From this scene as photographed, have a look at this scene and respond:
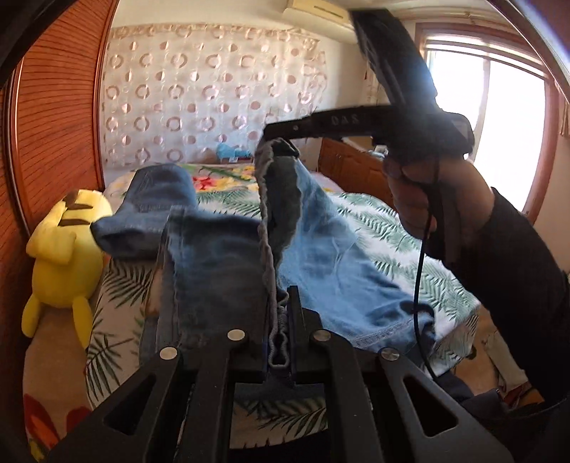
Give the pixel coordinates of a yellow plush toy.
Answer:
[64, 249]

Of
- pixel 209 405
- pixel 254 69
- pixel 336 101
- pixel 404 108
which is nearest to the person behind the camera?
pixel 209 405

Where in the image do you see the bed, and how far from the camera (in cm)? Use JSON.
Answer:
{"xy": [392, 242], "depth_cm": 42.5}

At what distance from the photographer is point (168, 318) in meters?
0.171

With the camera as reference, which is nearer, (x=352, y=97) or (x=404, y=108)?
(x=404, y=108)

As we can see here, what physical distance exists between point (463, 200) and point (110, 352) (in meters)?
0.344

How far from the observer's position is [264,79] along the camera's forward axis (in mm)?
1615

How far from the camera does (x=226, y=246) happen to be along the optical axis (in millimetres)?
234

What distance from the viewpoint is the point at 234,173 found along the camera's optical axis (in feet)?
4.229

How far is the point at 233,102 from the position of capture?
1.670m

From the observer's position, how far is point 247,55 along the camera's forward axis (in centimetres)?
142.2

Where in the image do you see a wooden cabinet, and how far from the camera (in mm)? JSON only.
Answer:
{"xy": [356, 167], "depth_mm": 1782}

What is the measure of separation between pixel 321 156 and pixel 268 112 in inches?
29.97

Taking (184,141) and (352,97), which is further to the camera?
(352,97)

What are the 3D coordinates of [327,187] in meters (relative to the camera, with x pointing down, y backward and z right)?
(-0.334, -1.374, 0.306)

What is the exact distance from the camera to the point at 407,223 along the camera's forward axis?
0.162 metres

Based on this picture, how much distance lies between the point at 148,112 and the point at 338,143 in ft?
5.923

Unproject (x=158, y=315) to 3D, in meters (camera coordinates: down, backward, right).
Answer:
(0.072, -0.177, -0.115)

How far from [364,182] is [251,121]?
117.0cm

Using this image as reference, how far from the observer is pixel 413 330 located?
188mm
